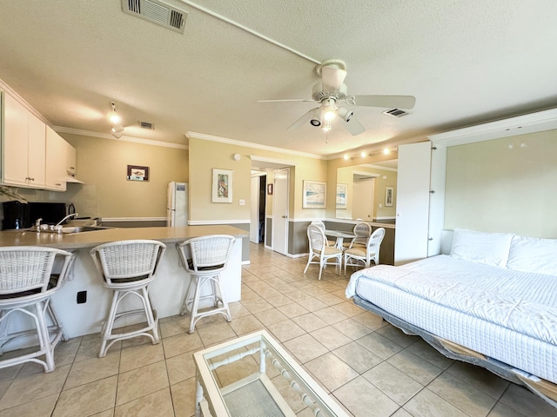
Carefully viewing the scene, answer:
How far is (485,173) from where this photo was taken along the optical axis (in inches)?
122

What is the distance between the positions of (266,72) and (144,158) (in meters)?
3.54

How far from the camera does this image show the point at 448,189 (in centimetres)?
341

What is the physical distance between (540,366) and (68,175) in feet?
17.5

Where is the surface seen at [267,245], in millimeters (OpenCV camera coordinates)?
(-308, 1047, 6324)

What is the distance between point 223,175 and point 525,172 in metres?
4.37

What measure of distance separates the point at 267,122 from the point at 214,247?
2.01 m

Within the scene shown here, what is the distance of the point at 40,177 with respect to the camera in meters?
2.58

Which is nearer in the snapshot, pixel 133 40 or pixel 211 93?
pixel 133 40

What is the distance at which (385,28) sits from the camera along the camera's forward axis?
1.44m

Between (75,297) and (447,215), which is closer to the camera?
(75,297)

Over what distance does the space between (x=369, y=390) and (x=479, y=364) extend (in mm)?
735

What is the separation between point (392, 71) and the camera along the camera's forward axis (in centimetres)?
192

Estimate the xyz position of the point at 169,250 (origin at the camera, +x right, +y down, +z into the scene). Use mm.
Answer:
(-1175, 454, 2404)

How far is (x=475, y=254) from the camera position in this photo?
9.23 ft

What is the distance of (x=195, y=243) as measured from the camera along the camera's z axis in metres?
2.09

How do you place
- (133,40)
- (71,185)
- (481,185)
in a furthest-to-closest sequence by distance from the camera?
(71,185) > (481,185) > (133,40)

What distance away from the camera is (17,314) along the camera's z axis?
1872 millimetres

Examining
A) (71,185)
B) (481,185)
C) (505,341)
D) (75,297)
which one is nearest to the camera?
(505,341)

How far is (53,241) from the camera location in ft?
5.80

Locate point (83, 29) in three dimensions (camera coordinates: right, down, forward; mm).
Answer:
(-1344, -1235, 1544)

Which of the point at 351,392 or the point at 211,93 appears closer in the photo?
the point at 351,392

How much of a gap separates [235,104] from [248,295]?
8.01 feet
